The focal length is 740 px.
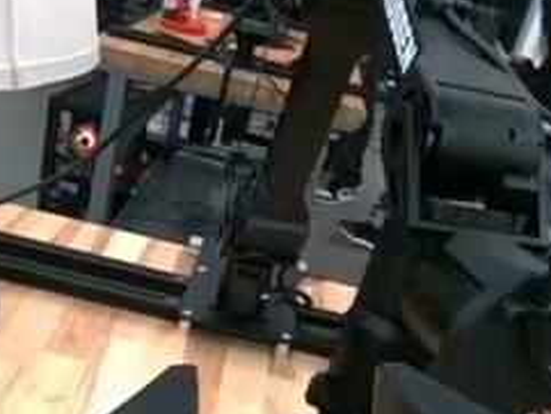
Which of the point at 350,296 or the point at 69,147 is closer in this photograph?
the point at 350,296

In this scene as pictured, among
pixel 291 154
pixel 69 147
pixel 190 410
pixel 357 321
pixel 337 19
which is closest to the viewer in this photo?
pixel 190 410

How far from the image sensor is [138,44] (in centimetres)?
220.0

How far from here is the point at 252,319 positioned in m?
0.804

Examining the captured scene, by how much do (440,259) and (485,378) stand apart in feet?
0.200

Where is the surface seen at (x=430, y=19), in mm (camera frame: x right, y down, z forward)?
(92, -111, 461)

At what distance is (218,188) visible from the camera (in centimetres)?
302.2

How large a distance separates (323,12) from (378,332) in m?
0.291

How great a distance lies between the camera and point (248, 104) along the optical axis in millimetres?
2050

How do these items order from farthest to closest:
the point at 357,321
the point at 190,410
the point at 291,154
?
the point at 291,154 → the point at 357,321 → the point at 190,410

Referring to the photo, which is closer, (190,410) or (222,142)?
(190,410)

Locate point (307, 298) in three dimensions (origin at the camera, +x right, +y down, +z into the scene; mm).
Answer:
(36, 110, 880)

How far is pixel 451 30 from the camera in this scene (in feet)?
1.498

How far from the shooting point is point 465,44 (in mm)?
447

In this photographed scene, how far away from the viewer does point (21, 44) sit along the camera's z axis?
50.1cm

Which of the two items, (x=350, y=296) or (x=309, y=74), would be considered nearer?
(x=309, y=74)

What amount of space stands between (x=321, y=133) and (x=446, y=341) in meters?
0.381

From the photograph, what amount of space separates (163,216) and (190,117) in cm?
68.9

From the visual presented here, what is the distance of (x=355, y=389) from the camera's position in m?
0.418

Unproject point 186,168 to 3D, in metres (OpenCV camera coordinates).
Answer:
(-0.384, -0.160, 3.159)

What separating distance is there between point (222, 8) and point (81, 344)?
2.303m

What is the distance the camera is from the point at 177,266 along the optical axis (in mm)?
913

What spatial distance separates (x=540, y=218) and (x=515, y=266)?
0.200 feet
